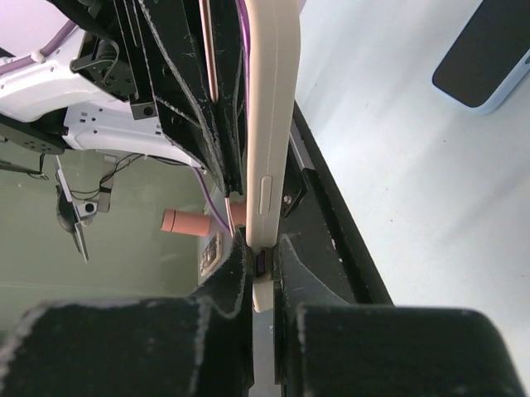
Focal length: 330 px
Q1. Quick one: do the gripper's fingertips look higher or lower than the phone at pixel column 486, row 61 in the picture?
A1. lower

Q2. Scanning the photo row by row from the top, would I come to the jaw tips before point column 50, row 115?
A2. no

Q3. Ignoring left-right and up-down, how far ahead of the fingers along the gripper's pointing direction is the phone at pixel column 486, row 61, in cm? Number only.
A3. 15.7

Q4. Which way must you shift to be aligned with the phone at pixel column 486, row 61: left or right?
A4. right

